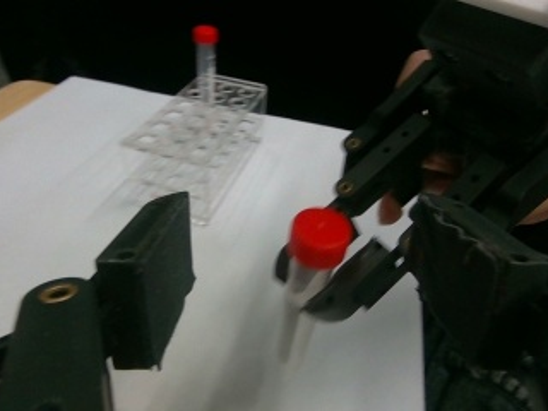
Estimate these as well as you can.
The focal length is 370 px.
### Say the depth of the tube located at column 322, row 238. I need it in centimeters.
~12.8 centimeters

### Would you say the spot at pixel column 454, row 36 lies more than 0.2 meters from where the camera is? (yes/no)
No

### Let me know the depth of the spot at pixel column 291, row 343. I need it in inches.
~6.5 inches

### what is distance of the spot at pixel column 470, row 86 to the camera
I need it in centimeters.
~15.5 centimeters

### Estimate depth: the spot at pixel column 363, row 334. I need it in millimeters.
~278 millimeters

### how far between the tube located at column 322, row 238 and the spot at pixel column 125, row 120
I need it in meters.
~0.414 meters

